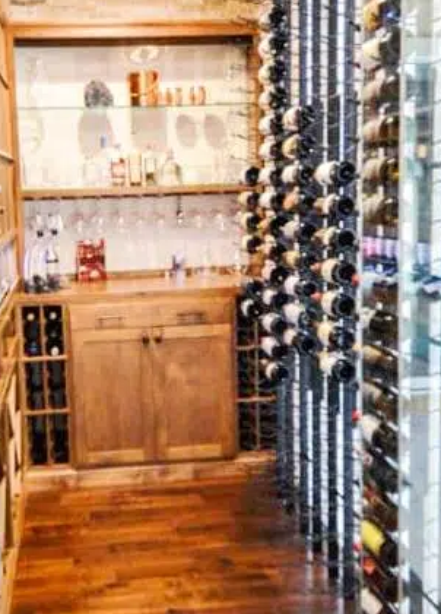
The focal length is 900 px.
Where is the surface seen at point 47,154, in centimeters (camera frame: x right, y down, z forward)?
(-101, -88, 527)

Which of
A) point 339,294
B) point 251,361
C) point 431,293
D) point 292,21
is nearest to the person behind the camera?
point 431,293

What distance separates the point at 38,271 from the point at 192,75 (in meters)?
1.45

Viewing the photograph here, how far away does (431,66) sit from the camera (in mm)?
2355

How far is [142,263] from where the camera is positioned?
18.0 ft

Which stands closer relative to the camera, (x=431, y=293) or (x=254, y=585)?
(x=431, y=293)

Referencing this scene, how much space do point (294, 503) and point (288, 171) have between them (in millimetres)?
1621

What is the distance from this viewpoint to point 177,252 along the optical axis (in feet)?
18.0

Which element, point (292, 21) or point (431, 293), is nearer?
point (431, 293)

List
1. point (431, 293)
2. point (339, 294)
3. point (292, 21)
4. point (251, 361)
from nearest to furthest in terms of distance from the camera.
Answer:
point (431, 293)
point (339, 294)
point (292, 21)
point (251, 361)

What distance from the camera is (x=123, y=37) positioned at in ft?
16.6

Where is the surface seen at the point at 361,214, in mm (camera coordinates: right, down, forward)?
(460, -301, 3046)

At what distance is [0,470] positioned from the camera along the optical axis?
3408mm

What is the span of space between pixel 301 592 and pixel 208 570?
1.39ft

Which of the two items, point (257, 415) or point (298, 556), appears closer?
point (298, 556)

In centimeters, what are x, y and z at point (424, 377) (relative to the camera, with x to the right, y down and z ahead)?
(51, 18, 231)

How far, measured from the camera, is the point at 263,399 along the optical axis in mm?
5073

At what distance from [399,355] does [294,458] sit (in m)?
2.09

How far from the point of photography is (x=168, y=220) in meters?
5.46

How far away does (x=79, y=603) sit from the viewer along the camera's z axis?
3.49 m

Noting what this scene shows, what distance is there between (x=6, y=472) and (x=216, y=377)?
1.58 meters

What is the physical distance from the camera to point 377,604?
275 cm

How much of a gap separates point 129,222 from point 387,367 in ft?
9.65
